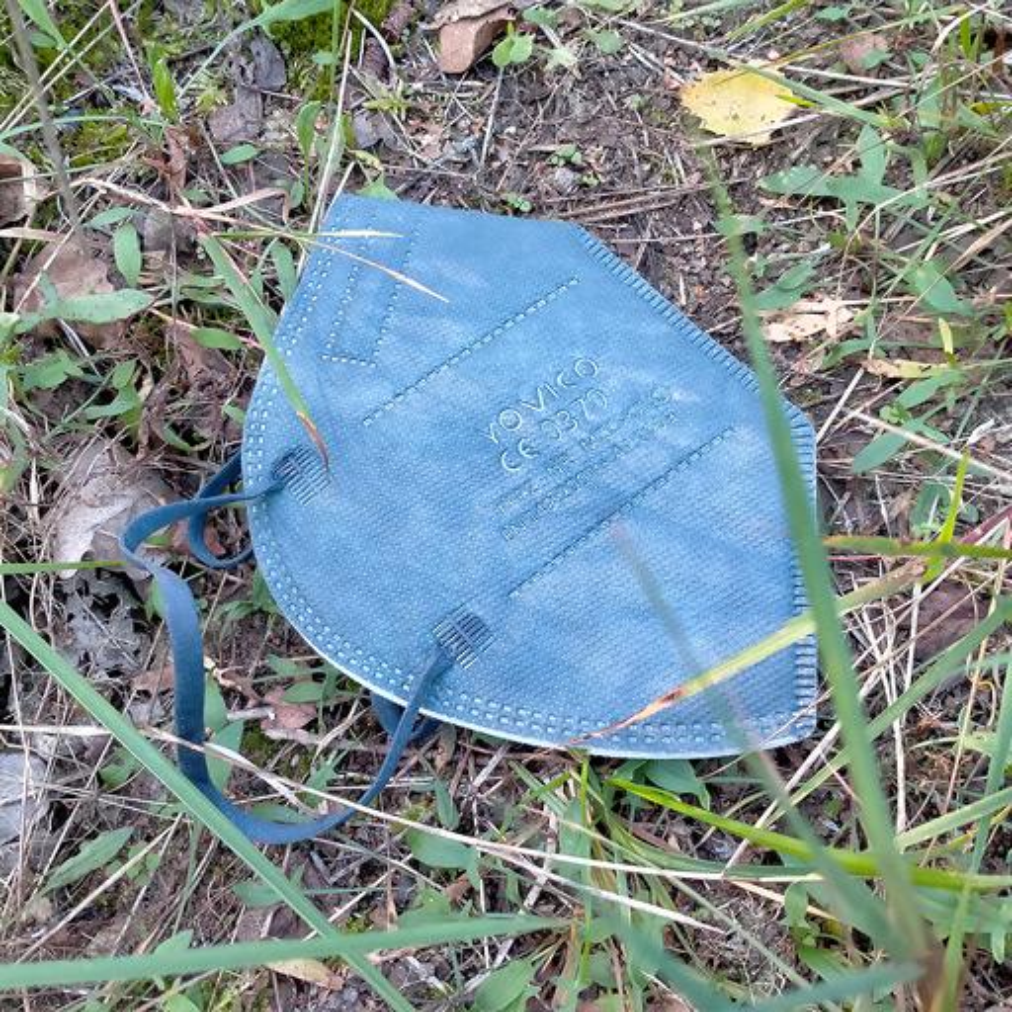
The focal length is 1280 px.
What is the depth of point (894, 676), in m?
0.276
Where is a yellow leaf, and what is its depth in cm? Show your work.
Pixel: (738, 103)
Endpoints: (682, 95), (795, 107)
Apparent size = √((795 − 682)² + (107 − 95)²) = 114 px
True size ≈ 2.8 cm
Depth = focal length × true size / apparent size = 1280 × 2.8 / 114 = 31.4 cm
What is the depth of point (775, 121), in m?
0.309
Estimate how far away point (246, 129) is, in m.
0.320
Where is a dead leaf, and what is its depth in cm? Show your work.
Pixel: (101, 503)
Endpoints: (58, 560), (133, 457)
Apparent size = √((133 − 58)² + (560 − 457)²) = 127 px
True size ≈ 2.9 cm
Depth = focal length × true size / apparent size = 1280 × 2.9 / 127 = 29.2 cm
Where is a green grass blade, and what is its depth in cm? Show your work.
Pixel: (756, 653)
Endpoints: (574, 744), (910, 578)
Apparent size = √((910 − 574)² + (744 − 578)²) = 375 px
True size ≈ 7.4 cm
Depth = focal length × true size / apparent size = 1280 × 7.4 / 375 = 25.3 cm
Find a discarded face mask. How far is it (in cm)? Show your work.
Pixel: (508, 499)
Endpoints: (265, 368), (811, 671)
Apparent size = √((811 − 265)² + (671 − 368)²) = 624 px
True size ≈ 13.8 cm
Depth = focal length × true size / apparent size = 1280 × 13.8 / 624 = 28.3 cm
